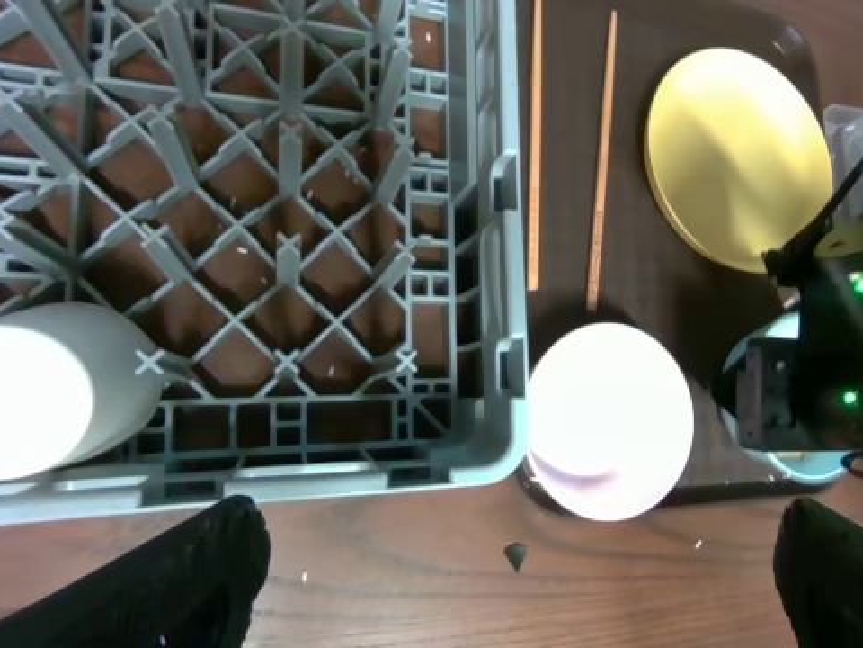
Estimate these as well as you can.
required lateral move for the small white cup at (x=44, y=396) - left
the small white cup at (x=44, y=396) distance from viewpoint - 21.4 centimeters
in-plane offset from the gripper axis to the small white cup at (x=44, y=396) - 17.3 centimeters left; 4.6 centimeters down
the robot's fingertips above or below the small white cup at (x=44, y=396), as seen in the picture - below
